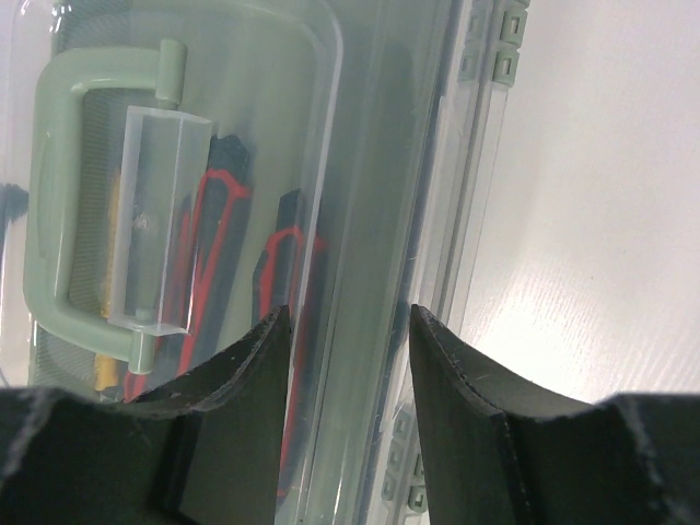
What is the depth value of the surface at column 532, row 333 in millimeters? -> 324 millimeters
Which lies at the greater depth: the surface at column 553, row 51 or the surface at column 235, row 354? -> the surface at column 553, row 51
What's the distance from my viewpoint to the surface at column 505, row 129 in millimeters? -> 313 millimeters
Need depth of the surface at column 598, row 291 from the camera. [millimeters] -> 310 millimeters
